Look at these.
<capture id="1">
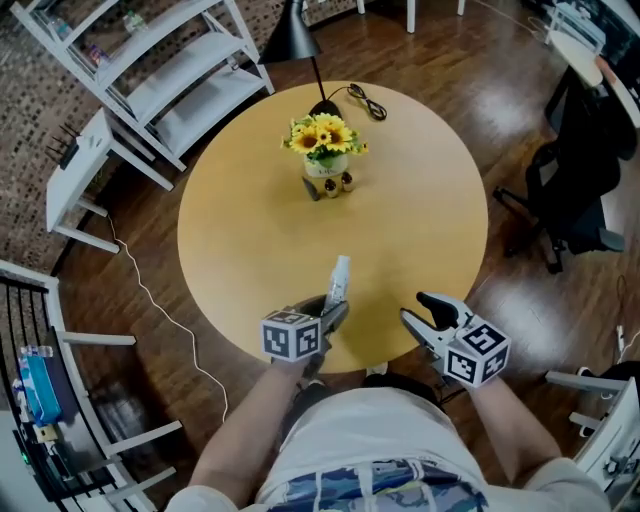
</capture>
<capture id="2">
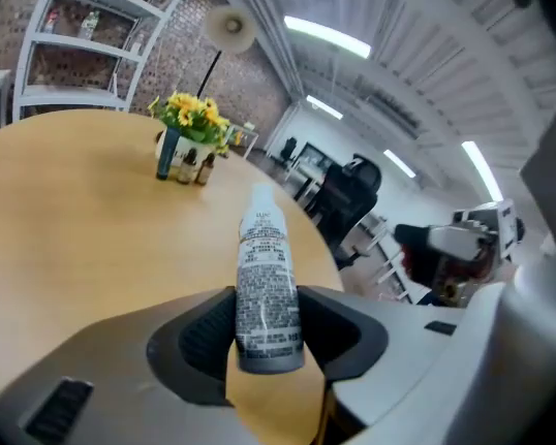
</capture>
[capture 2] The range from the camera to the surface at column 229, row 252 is 0.260 m.
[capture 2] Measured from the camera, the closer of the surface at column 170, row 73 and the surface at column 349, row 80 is the surface at column 170, row 73.
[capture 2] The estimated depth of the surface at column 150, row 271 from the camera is 0.153 m.
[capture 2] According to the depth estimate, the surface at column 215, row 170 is 0.455 m from the camera.
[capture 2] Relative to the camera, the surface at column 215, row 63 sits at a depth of 0.356 m.
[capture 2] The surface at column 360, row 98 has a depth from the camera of 2.814 m.
